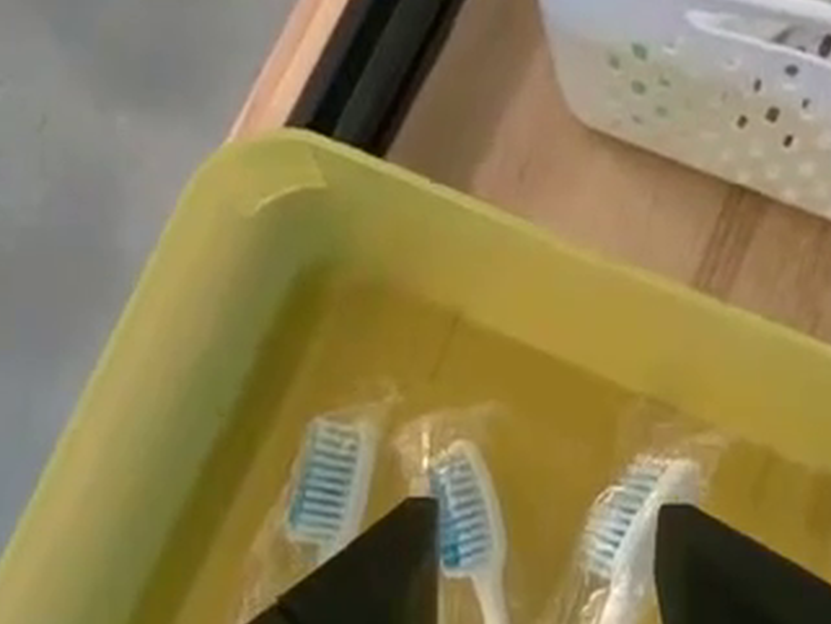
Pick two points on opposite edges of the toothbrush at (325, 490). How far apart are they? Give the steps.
True size ≈ 1.7 cm
Endpoints: (294, 484), (366, 498)
Size in the image = √((366 - 294)² + (498 - 484)²) = 73 px
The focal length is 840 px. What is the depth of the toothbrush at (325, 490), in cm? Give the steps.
Distance = focal length × true size / size in the image = 840 × 1.7 / 73 = 19.6 cm
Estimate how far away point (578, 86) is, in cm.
18.8
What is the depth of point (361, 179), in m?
0.16
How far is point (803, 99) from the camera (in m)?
0.15
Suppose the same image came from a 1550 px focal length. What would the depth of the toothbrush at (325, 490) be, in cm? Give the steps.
Distance = focal length × true size / size in the image = 1550 × 1.7 / 73 = 36.1 cm
